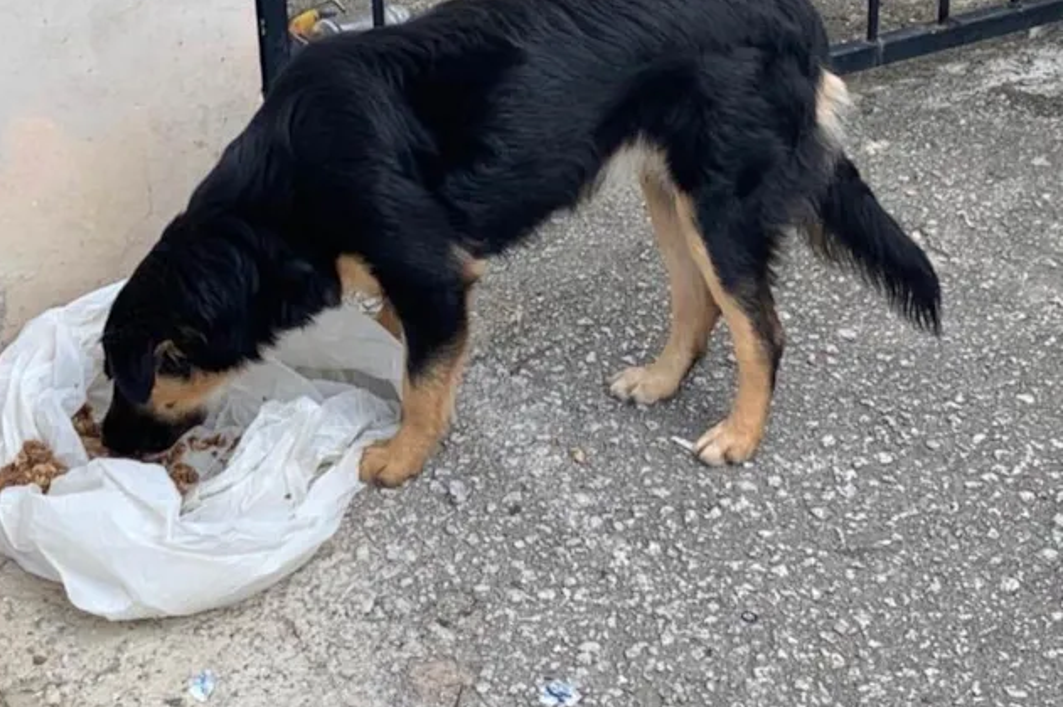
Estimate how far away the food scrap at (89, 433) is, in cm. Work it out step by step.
Endpoints: (78, 409), (103, 457)
Real size ≈ 10.7 cm
Apparent size = √((103 − 78)² + (457 − 409)²) = 54 px
Focal length ≈ 1730 px
Depth = focal length × real size ÷ apparent size = 1730 × 10.7 ÷ 54 = 342.8 cm
